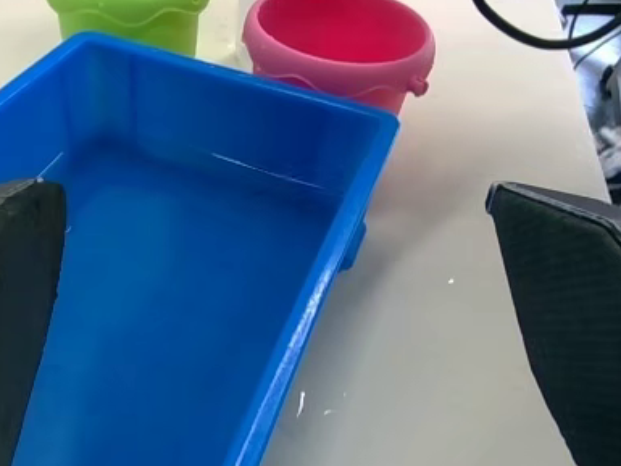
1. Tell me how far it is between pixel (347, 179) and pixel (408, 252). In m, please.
0.053 m
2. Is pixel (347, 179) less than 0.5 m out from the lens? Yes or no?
Yes.
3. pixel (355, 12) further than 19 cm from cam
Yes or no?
Yes.
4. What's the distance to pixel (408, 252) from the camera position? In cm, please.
35.8 cm, roughly.
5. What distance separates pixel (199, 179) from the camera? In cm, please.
Somewhere near 37.1 cm.
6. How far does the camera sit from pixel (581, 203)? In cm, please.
Depth: 8.7 cm.
